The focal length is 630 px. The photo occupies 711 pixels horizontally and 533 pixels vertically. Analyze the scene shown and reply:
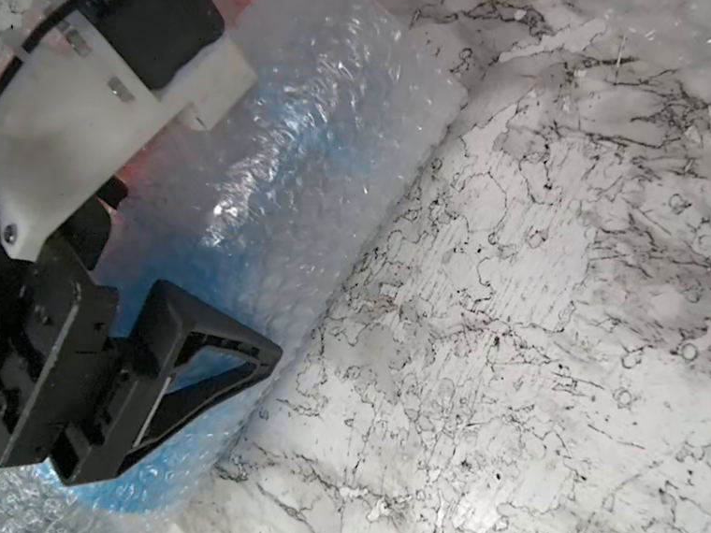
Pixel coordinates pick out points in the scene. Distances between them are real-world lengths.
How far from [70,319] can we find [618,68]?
208 mm

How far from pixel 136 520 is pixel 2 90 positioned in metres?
0.164

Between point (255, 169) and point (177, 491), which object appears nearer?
point (255, 169)

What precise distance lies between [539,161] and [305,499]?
0.577 feet

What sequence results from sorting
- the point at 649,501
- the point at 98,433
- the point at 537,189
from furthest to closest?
the point at 537,189, the point at 98,433, the point at 649,501

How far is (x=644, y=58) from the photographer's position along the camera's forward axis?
23.1 centimetres

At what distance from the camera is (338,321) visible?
29.8 centimetres

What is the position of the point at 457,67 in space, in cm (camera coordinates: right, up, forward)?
(4.7, 8.1, 28.2)

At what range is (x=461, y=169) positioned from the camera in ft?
0.890

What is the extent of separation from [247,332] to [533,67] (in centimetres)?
15.2

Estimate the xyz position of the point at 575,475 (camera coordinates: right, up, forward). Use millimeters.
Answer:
(82, -72, 217)

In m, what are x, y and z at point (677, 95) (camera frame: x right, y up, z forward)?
(0.119, 0.058, 0.221)

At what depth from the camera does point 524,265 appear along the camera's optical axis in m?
0.245

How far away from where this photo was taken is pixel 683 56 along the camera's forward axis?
22.1 centimetres

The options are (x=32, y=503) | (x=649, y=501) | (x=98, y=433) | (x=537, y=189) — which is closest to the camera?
(x=649, y=501)

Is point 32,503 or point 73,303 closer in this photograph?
point 73,303

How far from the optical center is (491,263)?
0.254 m

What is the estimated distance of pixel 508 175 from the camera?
10.13 inches

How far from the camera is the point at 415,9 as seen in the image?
30.3 centimetres

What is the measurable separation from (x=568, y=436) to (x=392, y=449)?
7.9 cm

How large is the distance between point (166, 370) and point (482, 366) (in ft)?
0.385

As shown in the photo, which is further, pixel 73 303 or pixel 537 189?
pixel 537 189

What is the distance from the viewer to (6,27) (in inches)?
21.87
